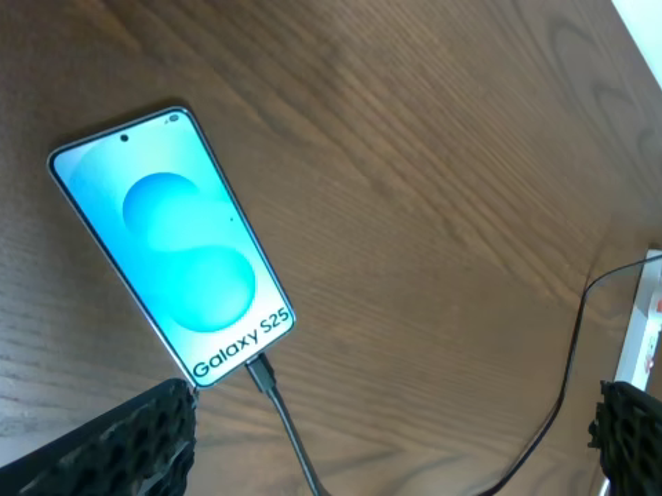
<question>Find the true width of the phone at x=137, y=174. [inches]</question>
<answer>Approximately 2.8 in</answer>
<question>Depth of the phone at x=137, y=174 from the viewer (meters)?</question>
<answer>Approximately 0.223 m</answer>
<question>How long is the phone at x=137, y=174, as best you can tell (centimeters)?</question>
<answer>Approximately 14.4 cm</answer>
